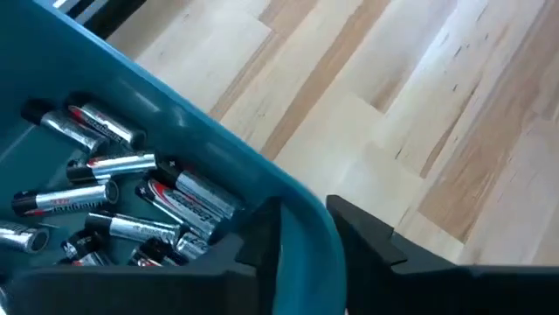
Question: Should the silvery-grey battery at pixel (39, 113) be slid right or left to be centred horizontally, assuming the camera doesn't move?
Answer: right

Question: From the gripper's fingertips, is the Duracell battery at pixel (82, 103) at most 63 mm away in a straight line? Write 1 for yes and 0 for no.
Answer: 0

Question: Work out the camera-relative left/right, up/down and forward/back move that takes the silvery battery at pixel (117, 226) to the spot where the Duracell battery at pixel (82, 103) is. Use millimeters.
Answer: 25 left, 68 up and 7 forward

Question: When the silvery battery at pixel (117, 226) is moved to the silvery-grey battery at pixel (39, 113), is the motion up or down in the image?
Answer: up

